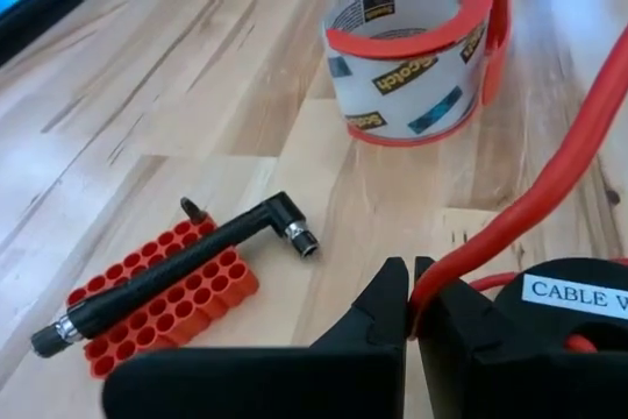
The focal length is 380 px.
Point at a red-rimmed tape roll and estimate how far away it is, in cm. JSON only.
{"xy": [409, 68], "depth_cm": 16.8}
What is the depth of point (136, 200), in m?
0.203
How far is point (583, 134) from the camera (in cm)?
5.7
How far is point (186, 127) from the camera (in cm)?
23.6
